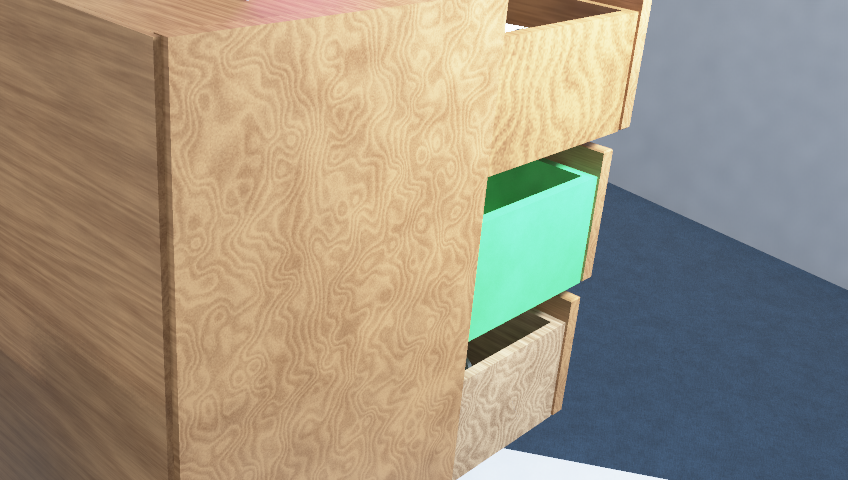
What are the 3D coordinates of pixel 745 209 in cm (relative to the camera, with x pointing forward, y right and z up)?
(343.1, 113.8, 10.8)

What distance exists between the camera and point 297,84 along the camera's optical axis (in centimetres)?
42.3

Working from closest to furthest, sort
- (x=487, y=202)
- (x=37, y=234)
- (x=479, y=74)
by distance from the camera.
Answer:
1. (x=37, y=234)
2. (x=479, y=74)
3. (x=487, y=202)

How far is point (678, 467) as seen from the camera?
224.1cm

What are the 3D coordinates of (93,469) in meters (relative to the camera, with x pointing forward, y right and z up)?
(0.505, -0.172, -0.120)

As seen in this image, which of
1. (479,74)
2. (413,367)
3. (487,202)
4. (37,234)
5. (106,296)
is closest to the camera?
(106,296)

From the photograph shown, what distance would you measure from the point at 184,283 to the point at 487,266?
9.98 inches

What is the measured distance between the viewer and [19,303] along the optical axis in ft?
1.682

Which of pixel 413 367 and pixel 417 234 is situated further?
pixel 413 367

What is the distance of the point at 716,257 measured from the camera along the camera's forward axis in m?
3.332

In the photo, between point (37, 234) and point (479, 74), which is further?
point (479, 74)

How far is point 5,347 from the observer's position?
541mm

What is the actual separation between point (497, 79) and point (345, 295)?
0.146 meters

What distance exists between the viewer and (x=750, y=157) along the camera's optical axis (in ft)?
11.067

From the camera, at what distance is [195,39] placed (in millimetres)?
375

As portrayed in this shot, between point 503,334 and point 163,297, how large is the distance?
15.73 inches

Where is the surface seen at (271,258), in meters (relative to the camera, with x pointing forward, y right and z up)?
(0.447, -0.070, -0.009)

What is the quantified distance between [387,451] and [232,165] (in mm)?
237

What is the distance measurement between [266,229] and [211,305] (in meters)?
0.042

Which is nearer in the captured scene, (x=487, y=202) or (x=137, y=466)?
(x=137, y=466)

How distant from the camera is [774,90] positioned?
10.659 ft

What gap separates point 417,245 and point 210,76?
0.586 ft

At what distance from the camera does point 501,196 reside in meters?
0.747
